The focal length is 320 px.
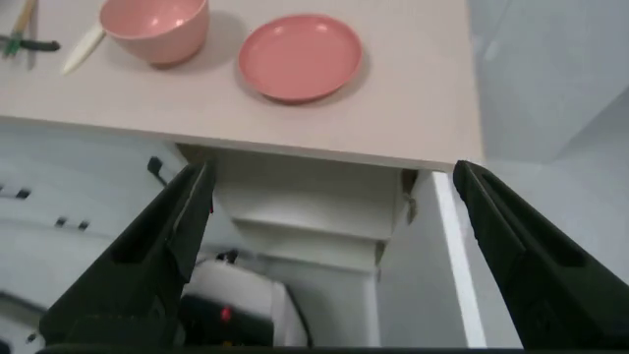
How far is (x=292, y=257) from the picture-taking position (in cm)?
100.4

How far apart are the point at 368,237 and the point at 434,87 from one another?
39.5 cm

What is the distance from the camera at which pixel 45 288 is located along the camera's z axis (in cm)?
114.8

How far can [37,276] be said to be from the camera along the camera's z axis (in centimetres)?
117.0

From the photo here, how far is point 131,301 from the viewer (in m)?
0.069

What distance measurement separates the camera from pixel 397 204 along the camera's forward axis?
692mm

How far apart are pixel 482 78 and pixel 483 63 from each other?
0.059 m

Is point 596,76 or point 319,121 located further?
point 596,76

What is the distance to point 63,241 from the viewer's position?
1.220 meters

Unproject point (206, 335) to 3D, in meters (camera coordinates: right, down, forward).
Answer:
(-0.296, 0.440, 0.882)

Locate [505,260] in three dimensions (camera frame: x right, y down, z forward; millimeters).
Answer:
(55, 25, 94)

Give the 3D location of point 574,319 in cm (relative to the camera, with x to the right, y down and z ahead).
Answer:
(5.6, 3.1, 7.0)

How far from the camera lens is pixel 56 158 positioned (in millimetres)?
606

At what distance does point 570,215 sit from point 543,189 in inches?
4.84

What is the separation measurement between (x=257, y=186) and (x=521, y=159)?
1.081 meters

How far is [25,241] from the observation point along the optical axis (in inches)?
48.56

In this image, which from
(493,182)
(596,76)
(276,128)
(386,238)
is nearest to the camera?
(493,182)

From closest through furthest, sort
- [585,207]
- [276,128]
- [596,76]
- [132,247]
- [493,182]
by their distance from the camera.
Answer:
[132,247]
[493,182]
[276,128]
[596,76]
[585,207]

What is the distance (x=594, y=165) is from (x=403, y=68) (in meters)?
1.233

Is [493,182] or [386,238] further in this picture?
[386,238]

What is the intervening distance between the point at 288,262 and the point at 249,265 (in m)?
0.138

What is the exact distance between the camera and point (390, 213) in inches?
29.33

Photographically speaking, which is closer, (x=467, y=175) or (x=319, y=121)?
(x=467, y=175)
